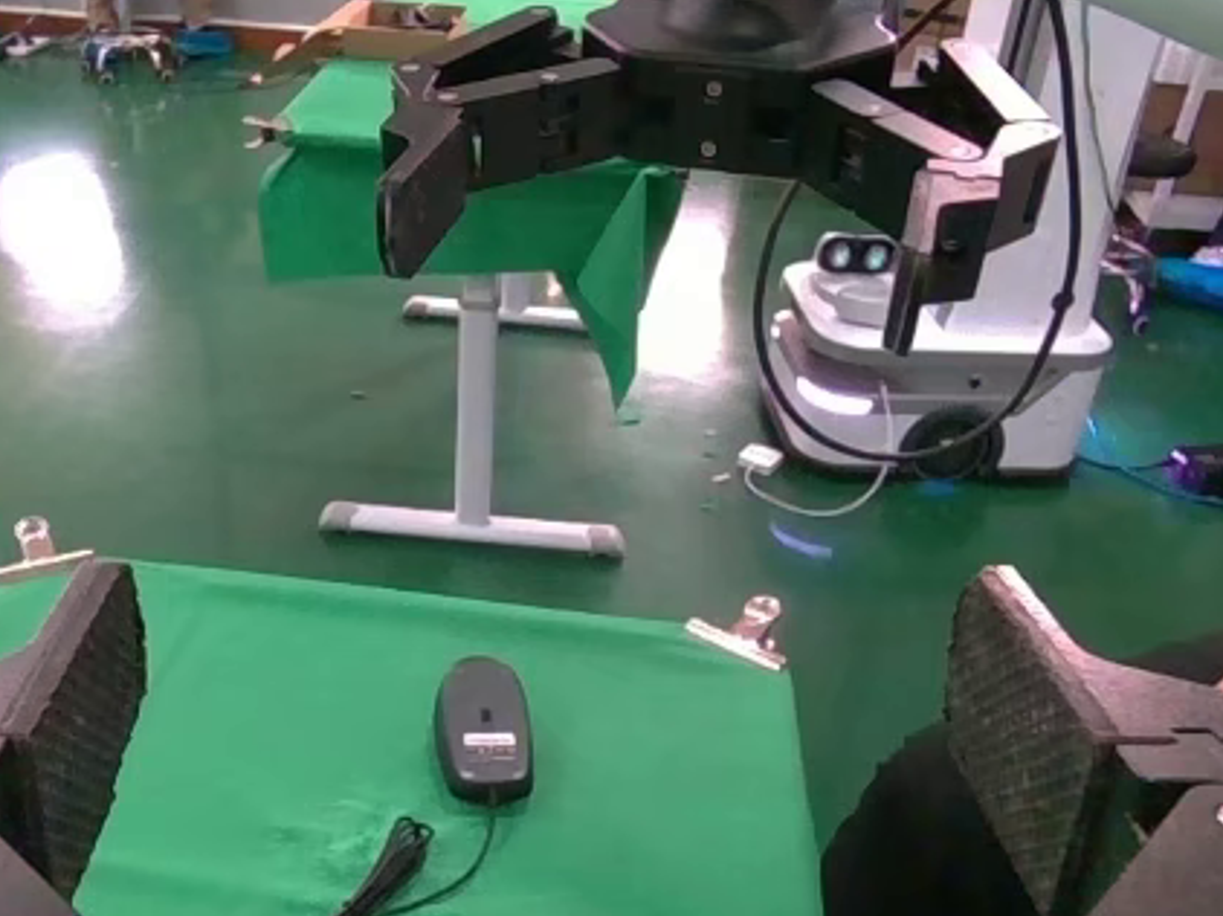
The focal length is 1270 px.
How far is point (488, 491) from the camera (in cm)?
220.9
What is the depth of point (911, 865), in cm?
73.1
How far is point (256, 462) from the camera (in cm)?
254.2
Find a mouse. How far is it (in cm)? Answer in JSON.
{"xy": [485, 726], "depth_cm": 85.1}
